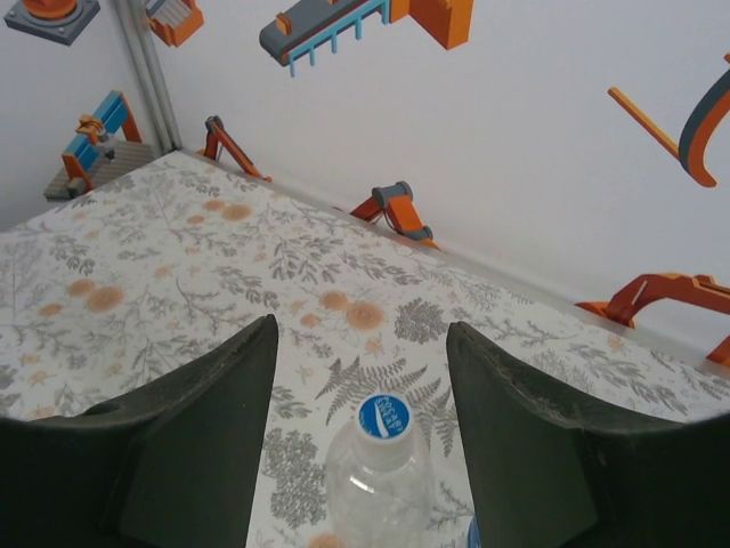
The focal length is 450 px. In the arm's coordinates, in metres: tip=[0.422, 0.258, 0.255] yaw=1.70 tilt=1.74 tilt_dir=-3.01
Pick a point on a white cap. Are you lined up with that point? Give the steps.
White cap: pixel (383, 417)
Where the gripper would land, going straight down: (364, 487)
Offset right in the picture ≈ 0.009 m
Offset up in the picture ≈ 0.018 m
Picture right, in the arm's axes = (cos(yaw), sin(yaw)) = (cos(1.70), sin(1.70)) = (-0.129, 0.992)
Picture up, in the arm's axes = (-sin(yaw), cos(yaw)) = (-0.992, -0.129)
Move = offset right * picture right + offset up * picture up = 0.009 * (-0.129, 0.992) + 0.018 * (-0.992, -0.129) = (-0.019, 0.007) m
New position = tip + move = (0.422, 0.258) + (-0.019, 0.007) = (0.403, 0.265) m
Length of the move = sqrt((-0.019)^2 + 0.007^2) = 0.02025 m
Lined up (within 0.02 m)? 0.02025 >= 0.02, so no
